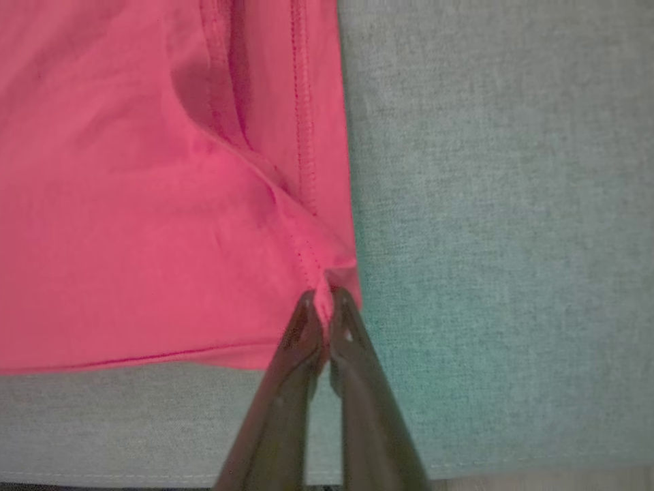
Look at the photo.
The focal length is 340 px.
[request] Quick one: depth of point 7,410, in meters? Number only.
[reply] 0.157
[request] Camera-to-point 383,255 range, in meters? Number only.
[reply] 0.129
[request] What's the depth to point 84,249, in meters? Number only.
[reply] 0.142
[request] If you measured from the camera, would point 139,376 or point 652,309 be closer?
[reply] point 652,309
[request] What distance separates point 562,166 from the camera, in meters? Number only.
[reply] 0.121
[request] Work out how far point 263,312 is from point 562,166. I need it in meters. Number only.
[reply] 0.121
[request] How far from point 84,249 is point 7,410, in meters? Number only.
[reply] 0.102
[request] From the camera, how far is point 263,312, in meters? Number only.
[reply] 0.129
